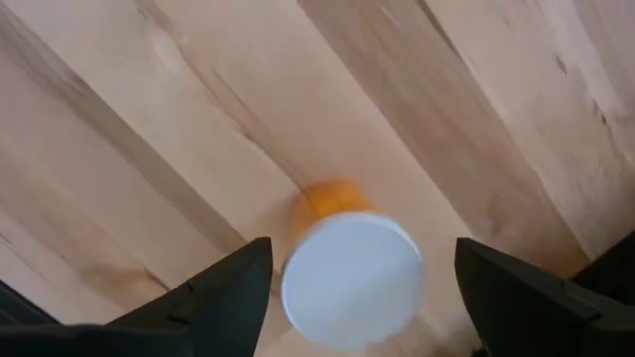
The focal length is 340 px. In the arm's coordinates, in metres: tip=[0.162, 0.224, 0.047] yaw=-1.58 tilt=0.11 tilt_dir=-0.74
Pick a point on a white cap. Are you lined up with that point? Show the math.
White cap: at (352, 286)
Where the gripper would land: (369, 250)
Gap right in the image: about -0.006 m
Gap up in the image: about -0.009 m
Image right, in the arm's axes = (cos(yaw), sin(yaw)) = (cos(-1.58), sin(-1.58)) = (-0.009, -1.000)
Image up, in the arm's axes = (-sin(yaw), cos(yaw)) = (1.000, -0.009)
Move = gap right * image right + gap up * image up = -0.006 * (-0.009, -1.000) + (-0.009) * (1.000, -0.009) = (-0.009, 0.006) m
Goal = tip + move = (0.162, 0.224) + (-0.009, 0.006) = (0.153, 0.230) m
Distance to move = sqrt((-0.009)^2 + 0.006^2) = 0.011 m
Lined up (within 0.02 m)? 0.011 < 0.02, so yes
